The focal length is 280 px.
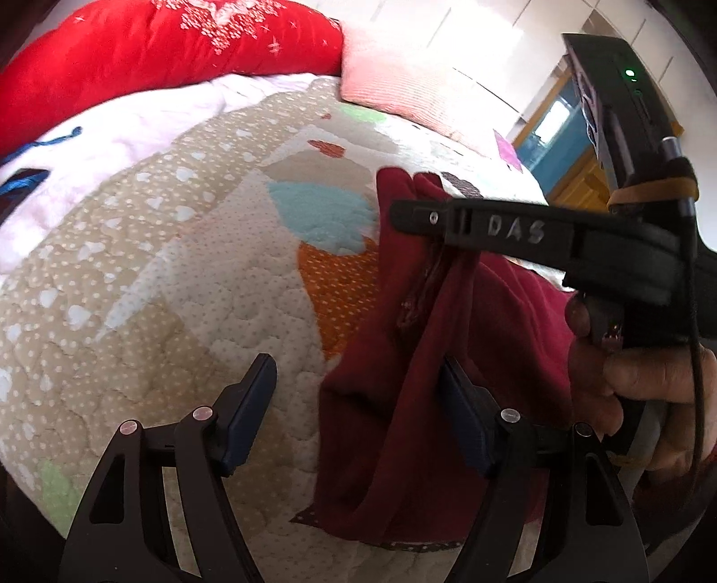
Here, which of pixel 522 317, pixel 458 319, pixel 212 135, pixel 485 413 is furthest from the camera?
pixel 212 135

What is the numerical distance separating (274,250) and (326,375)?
0.084 metres

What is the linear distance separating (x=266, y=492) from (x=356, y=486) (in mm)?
37

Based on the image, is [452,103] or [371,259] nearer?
[371,259]

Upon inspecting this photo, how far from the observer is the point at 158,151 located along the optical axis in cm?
17.1

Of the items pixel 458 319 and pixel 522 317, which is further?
pixel 522 317

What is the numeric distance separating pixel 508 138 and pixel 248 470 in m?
2.937

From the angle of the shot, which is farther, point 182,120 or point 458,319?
point 182,120

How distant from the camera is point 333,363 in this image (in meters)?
0.134

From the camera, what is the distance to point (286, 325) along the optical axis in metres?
0.136

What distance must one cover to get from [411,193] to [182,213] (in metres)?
0.149

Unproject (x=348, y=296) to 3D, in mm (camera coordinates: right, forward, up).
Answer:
(-4, 162, -2)

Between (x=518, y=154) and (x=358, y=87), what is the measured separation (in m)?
2.922

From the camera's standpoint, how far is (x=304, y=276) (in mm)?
159

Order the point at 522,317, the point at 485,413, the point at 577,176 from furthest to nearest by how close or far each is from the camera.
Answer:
1. the point at 577,176
2. the point at 522,317
3. the point at 485,413

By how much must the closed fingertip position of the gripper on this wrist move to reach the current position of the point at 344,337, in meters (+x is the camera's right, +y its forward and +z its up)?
(-0.005, 0.014, 0.012)

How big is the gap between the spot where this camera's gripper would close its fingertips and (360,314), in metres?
0.036

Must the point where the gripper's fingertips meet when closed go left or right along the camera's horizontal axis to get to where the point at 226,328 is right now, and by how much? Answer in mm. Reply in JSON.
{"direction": "left", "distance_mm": 62}

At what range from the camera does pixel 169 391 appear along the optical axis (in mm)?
95

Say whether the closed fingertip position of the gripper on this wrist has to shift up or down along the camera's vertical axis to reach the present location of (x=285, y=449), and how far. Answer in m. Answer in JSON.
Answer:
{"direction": "down", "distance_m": 0.032}

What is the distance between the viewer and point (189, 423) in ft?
0.212

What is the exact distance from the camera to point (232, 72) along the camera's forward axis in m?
0.324

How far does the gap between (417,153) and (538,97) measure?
2.491 m

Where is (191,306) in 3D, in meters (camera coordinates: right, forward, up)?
(-0.081, 0.119, -0.006)

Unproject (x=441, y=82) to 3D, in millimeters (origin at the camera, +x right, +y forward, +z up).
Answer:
(175, 421, 431)

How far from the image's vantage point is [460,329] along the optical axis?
112mm

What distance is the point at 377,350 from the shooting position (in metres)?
0.114
